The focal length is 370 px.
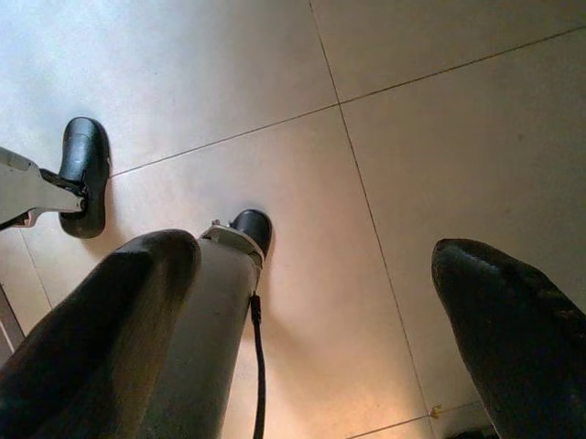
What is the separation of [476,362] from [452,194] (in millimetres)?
565

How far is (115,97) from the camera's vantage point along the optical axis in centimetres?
58.2

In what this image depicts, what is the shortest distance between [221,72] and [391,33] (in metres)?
0.27

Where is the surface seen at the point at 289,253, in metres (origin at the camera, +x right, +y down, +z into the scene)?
(-0.006, 0.063, 0.612)

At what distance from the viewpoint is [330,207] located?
0.60 m

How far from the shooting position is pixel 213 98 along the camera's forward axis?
59.1cm

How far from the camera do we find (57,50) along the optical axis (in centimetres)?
57.3

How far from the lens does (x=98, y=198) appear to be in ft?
1.91

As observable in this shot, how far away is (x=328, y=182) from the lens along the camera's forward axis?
23.31 inches

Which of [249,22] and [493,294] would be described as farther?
[249,22]

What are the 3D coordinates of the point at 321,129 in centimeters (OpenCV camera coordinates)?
(4.5, -13.5, 58.2)

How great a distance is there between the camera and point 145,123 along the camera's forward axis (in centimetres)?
59.0

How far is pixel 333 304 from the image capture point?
0.63 metres

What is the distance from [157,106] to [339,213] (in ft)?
1.10

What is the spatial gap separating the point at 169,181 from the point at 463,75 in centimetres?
49.1
